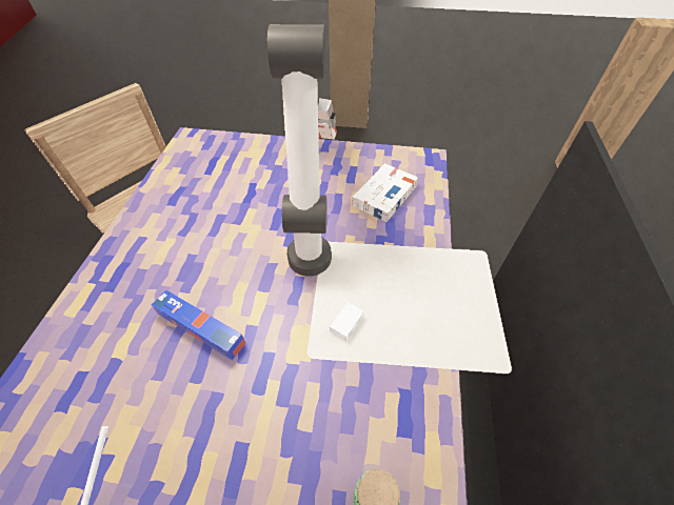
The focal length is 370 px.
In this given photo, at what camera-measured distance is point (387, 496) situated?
1.630ft

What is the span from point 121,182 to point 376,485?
2466 mm

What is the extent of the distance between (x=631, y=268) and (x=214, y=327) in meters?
0.87

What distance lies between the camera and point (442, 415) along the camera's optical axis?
0.67m

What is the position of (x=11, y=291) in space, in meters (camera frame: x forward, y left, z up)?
(1.854, 1.627, -0.197)

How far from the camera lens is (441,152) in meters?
1.15

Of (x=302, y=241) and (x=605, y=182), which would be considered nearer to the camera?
(x=302, y=241)

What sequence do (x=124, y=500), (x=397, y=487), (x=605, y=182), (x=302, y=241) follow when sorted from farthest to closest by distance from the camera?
(x=605, y=182) → (x=302, y=241) → (x=124, y=500) → (x=397, y=487)

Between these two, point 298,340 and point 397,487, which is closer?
point 397,487

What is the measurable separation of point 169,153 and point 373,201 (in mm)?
667

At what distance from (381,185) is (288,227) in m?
0.36

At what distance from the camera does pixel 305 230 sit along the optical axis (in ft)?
2.47

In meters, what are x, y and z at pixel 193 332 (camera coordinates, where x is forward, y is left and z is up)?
(0.743, 0.287, -0.161)

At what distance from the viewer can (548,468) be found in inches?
40.25

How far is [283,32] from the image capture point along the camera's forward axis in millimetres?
576

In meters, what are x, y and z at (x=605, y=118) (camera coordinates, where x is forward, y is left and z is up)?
(2.104, -1.519, 0.761)

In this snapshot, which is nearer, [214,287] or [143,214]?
[214,287]

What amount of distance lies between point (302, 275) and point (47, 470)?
0.56 meters

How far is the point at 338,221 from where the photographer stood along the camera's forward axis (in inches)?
38.11

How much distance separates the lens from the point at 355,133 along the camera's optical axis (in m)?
2.69

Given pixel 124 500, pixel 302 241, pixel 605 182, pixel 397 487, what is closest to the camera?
pixel 397 487

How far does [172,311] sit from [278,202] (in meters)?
0.40

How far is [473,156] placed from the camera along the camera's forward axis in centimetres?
252.1
